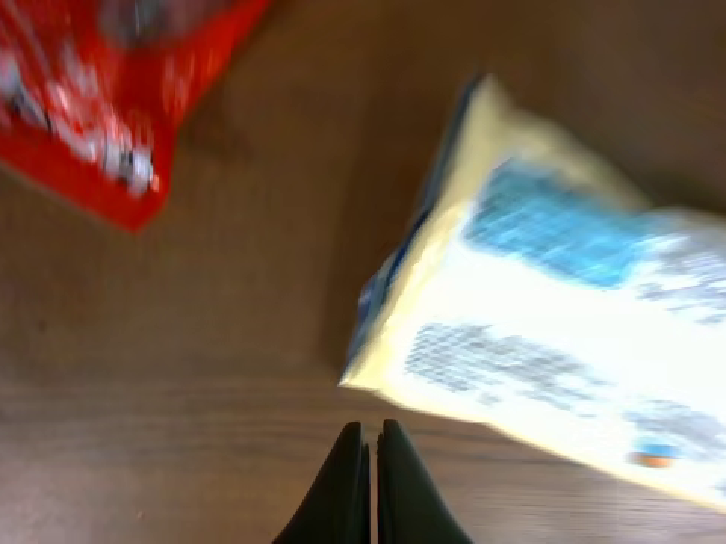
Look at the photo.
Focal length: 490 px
The distance between the camera and pixel [720, 27] comes out to 19.7 cm.
Comparing how far pixel [533, 506] and pixel [702, 345] are from the camera, the nearer is pixel [702, 345].
Pixel [610, 497] has a depth from the camera of 23.7 cm.
Pixel [241, 210] has a depth from the camera of 21.2 cm.
From the viewpoint of this photo, pixel [710, 182] is 20.9 cm away.
The segment joining pixel [371, 360] and pixel [720, 27] has a length of 20.1 cm.
A straight line from pixel [241, 210] to pixel [702, 345] would be 20.3 cm long.
